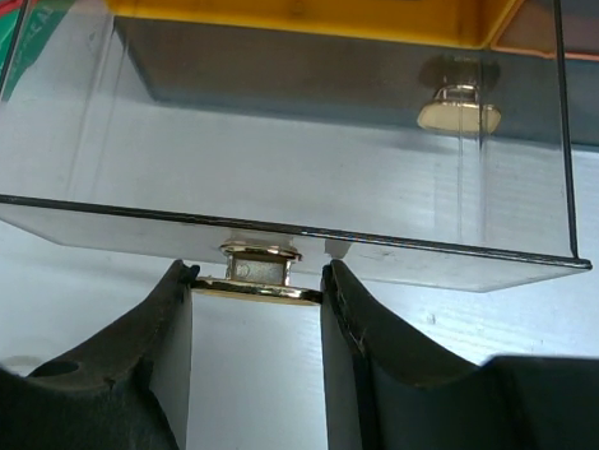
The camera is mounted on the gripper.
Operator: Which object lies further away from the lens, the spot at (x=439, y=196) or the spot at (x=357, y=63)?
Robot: the spot at (x=439, y=196)
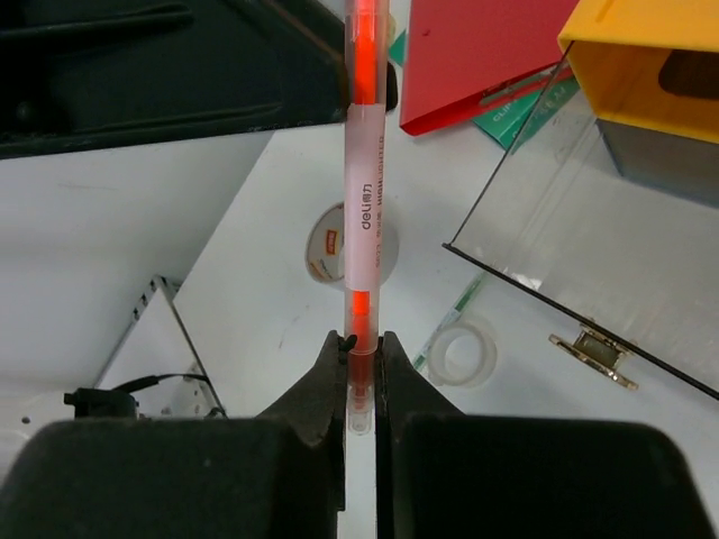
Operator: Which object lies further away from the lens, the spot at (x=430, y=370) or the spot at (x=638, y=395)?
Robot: the spot at (x=430, y=370)
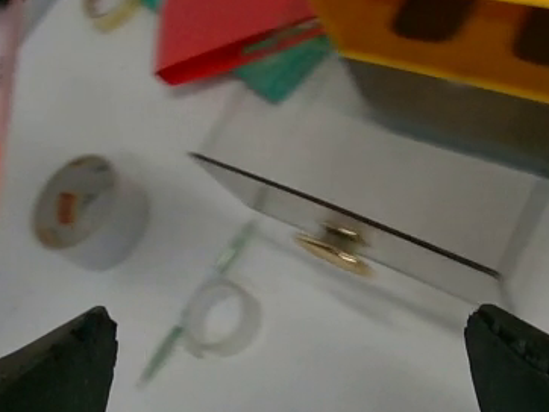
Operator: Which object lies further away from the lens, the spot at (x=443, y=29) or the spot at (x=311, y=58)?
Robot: the spot at (x=311, y=58)
